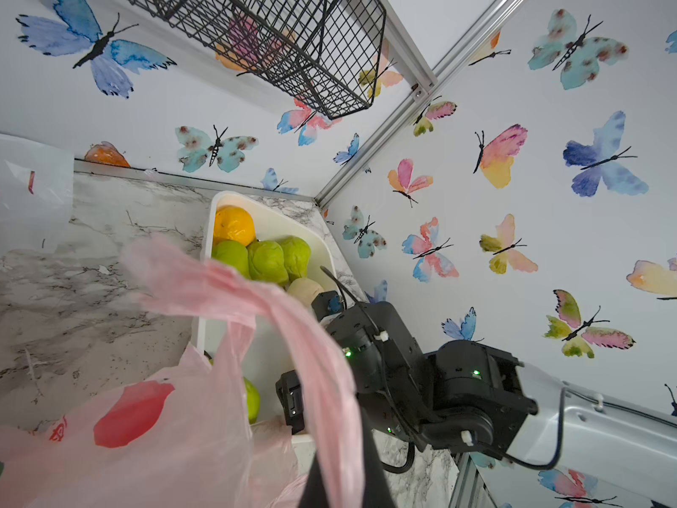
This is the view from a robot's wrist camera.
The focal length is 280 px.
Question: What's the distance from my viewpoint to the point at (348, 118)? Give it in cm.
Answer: Close to 65 cm.

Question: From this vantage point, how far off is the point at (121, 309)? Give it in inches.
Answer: Estimated at 13 in.

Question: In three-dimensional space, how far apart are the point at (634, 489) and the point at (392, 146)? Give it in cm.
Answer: Just about 70 cm.

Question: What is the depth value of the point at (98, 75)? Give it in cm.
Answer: Roughly 35 cm from the viewpoint.

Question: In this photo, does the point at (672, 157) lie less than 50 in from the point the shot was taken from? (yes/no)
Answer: yes

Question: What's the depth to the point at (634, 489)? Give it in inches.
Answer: Approximately 8 in.

